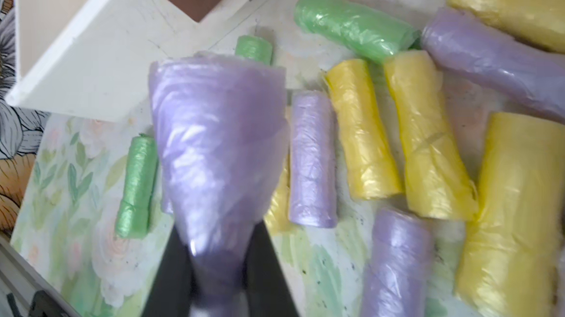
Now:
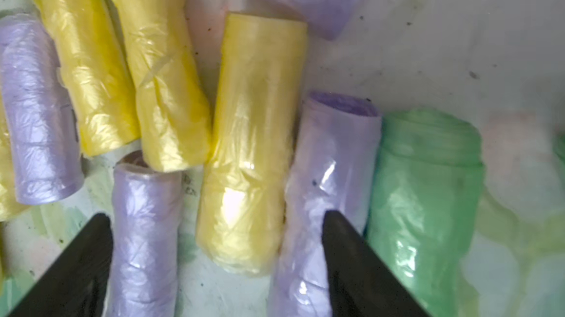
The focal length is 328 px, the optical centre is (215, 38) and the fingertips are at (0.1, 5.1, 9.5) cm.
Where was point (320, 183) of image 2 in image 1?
out of view
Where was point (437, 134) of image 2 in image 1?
out of view
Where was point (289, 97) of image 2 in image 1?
[559, 185]
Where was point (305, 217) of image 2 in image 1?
out of view
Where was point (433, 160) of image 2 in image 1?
out of view
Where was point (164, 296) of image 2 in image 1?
out of view
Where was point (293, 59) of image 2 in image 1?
[562, 155]
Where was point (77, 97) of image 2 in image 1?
[352, 152]
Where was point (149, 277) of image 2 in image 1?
[404, 309]
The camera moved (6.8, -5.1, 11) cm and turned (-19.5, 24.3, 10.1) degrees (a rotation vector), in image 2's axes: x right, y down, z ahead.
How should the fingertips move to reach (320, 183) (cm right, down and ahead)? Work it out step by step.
Match in image 1: out of view, so can't triangulate
Depth ≈ 13.2 cm
Right of the camera ≈ 4.2 cm
Down from the camera ≈ 5.4 cm
From the fingertips = (right, down, depth) - fingertips = (4.2, 5.4, 13.2) - (0.1, 5.1, 9.5) = (4.1, 0.3, 3.7) cm
Would the fingertips close on that exact spot? no
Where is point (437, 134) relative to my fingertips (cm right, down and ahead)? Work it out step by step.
Match in image 1: out of view, so can't triangulate
Depth ≈ 12.6 cm
Right of the camera ≈ 8.5 cm
Down from the camera ≈ 3.4 cm
From the fingertips = (right, down, depth) - fingertips = (8.5, 3.4, 12.6) - (0.1, 5.1, 9.5) = (8.4, -1.7, 3.1) cm
Would the fingertips close on that exact spot? no
